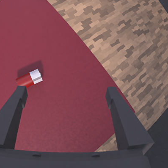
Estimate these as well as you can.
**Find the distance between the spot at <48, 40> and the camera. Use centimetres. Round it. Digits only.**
31

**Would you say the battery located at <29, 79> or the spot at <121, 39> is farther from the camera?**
spot at <121, 39>

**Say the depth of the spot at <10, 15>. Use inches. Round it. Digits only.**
11

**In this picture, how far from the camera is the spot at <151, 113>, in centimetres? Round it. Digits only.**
38

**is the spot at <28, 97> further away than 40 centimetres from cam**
No

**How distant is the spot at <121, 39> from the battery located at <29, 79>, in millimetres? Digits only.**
243

